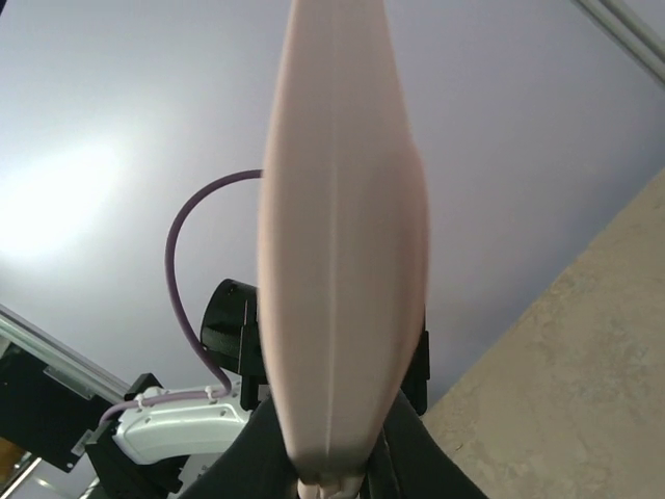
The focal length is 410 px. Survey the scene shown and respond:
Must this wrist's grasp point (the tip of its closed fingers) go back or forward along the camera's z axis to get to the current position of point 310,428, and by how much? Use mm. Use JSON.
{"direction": "back", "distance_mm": 34}

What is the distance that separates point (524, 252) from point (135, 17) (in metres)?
0.73

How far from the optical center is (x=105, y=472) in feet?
1.39

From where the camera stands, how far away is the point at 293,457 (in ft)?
0.22

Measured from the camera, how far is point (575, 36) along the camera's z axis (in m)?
0.61

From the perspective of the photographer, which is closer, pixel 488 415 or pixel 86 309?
pixel 488 415

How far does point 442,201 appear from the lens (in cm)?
68.4

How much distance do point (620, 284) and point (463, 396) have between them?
0.29 meters

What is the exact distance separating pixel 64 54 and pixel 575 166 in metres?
0.83

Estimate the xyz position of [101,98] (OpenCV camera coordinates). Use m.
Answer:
(-0.368, -0.237, 0.640)

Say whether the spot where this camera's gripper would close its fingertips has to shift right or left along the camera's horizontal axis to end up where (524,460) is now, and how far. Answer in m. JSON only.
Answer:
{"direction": "right", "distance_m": 0.238}

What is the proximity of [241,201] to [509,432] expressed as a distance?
0.53 meters

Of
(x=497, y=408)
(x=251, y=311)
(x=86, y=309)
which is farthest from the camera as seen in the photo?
(x=86, y=309)

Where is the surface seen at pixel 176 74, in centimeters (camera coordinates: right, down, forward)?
(-24.4, -26.9, 62.9)

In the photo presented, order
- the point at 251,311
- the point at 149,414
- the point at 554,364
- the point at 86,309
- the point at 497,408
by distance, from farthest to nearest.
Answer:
the point at 86,309 > the point at 497,408 > the point at 554,364 > the point at 149,414 > the point at 251,311

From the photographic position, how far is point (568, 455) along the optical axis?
17.94 inches

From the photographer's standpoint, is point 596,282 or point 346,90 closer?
point 346,90

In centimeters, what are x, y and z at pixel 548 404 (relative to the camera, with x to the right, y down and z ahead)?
(27.9, 20.4, 52.1)

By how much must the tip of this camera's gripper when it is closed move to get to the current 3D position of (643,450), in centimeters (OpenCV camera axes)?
(30.4, 16.6, 29.9)

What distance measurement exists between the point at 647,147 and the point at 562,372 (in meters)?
0.40

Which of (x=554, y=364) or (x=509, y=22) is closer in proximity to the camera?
(x=554, y=364)

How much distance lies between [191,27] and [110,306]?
0.51m

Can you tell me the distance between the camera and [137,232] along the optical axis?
2.323 ft

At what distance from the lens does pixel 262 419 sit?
2.67 inches

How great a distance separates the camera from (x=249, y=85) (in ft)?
2.08

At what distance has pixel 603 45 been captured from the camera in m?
0.61

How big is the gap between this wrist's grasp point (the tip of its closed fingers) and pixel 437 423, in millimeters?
675
